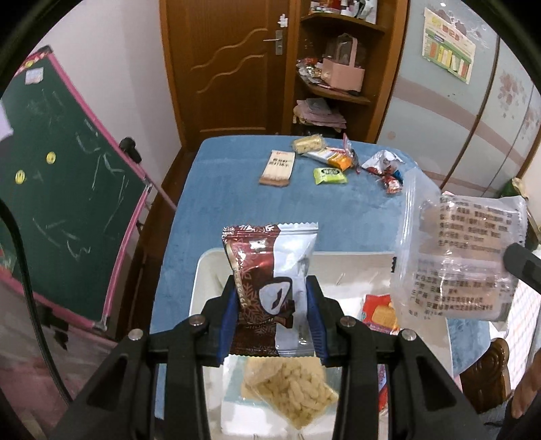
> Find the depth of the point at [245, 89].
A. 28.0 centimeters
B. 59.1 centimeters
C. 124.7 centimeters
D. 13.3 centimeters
C.
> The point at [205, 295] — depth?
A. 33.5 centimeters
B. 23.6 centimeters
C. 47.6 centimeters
B.
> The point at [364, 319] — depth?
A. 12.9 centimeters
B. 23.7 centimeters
B.
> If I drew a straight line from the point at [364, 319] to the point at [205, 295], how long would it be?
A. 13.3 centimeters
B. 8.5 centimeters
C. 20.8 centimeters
C.
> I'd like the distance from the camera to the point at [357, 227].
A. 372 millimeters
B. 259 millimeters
A.
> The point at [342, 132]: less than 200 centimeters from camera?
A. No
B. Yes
B.
